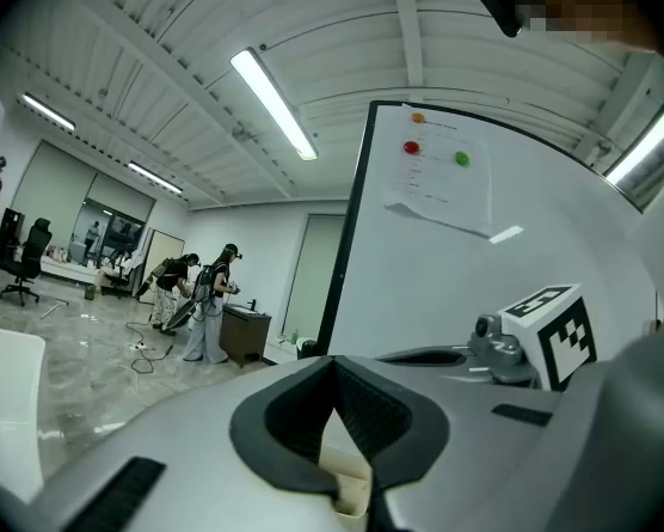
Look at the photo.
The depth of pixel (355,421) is 0.07 m.
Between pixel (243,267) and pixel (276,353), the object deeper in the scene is pixel (243,267).
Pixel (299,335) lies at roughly 2.63 m from the camera.
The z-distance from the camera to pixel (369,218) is 0.29 m.
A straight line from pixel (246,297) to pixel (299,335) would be 1.18 m long.
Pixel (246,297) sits 2.97 m from the camera.
